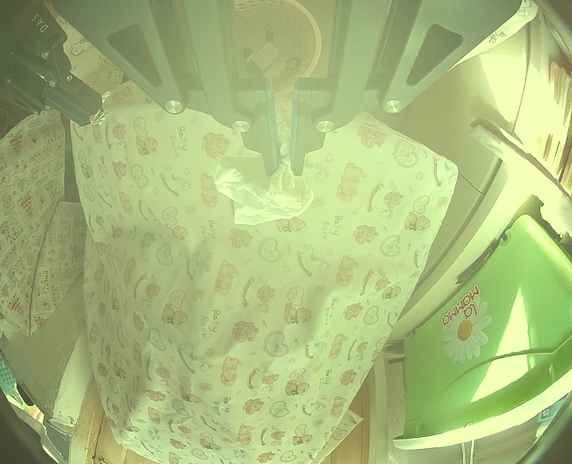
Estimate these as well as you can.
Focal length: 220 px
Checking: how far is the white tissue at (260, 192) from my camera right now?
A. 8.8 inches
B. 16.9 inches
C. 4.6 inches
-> C.
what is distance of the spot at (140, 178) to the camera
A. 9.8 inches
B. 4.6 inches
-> A.
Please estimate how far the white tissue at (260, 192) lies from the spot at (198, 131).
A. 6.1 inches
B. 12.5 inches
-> A.
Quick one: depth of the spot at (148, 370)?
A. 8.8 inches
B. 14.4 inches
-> A.
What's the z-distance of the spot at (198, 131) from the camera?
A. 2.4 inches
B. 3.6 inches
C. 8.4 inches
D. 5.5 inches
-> C.
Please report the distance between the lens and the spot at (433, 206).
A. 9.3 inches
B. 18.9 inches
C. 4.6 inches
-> A.
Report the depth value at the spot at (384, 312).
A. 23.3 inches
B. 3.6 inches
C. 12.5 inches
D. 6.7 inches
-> C.
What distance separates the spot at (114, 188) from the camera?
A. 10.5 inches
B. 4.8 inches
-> A.
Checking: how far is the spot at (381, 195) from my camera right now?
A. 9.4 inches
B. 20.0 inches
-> A.
